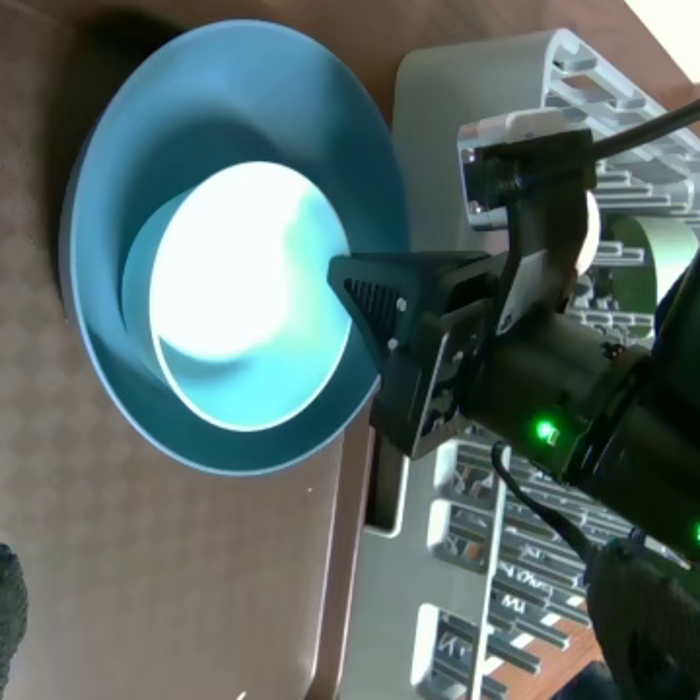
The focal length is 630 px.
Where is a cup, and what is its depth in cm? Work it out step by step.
Position in the image: (230, 308)
Edge pixels: (142, 360), (347, 241)
Size in pixels = √((347 − 142)² + (360 − 241)²) = 237 px
True size ≈ 12.0 cm
Depth = focal length × true size ÷ size in pixels = 630 × 12.0 ÷ 237 = 31.9 cm
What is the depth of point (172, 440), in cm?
27.6
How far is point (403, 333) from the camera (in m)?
0.25
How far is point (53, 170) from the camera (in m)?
0.26
